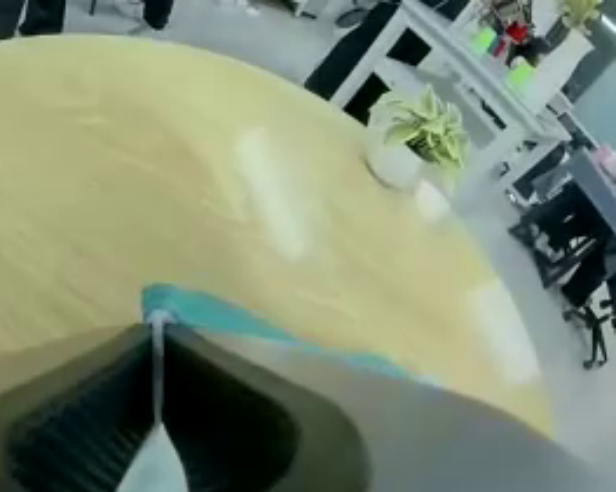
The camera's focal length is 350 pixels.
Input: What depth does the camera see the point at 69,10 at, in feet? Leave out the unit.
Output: 3.9
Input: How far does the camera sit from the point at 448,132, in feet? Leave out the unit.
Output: 1.0
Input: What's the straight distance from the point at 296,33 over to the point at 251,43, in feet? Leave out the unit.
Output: 2.1
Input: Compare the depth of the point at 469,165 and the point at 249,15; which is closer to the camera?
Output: point at 469,165
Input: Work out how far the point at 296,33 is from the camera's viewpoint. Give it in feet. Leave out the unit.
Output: 8.1
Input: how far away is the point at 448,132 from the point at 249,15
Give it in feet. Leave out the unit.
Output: 8.2
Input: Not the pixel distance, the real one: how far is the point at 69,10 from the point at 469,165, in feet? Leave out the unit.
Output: 6.0
